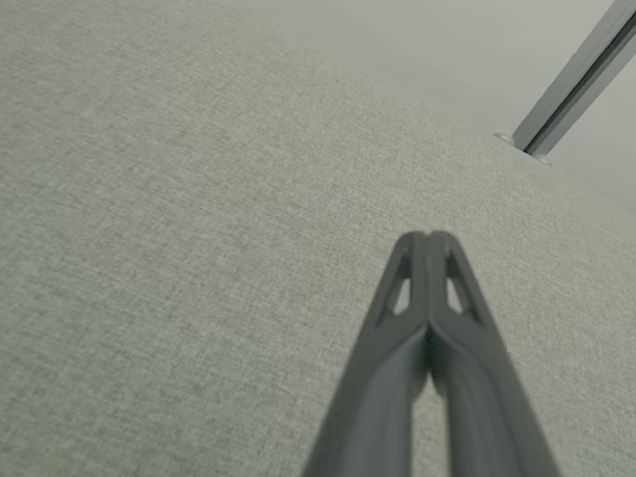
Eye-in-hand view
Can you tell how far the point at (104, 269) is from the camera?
21.2 cm
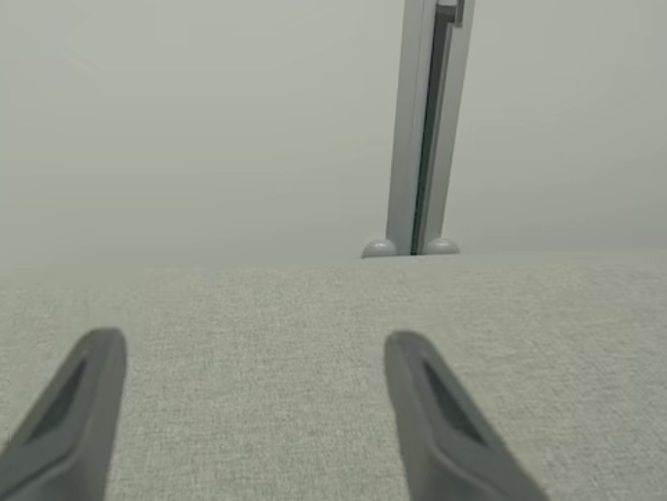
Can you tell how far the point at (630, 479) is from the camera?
27.1 cm
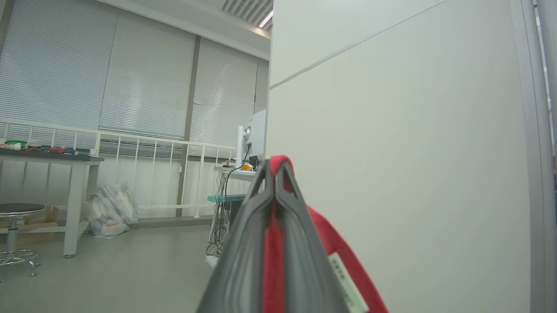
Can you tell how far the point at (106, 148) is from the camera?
189.2 cm
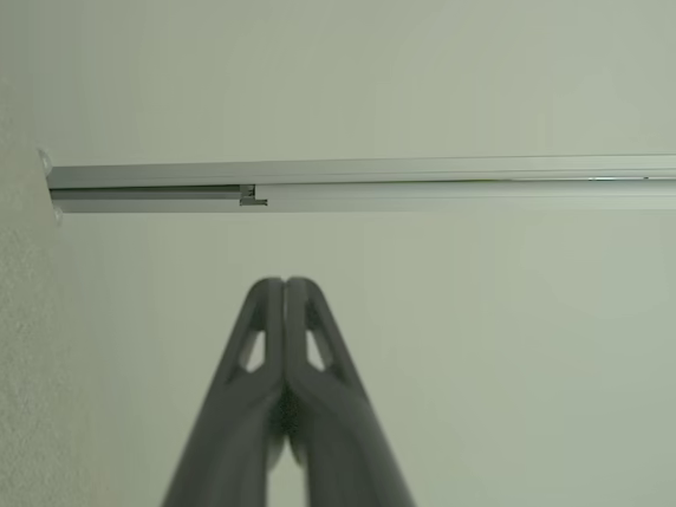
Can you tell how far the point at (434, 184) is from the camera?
74.7 cm
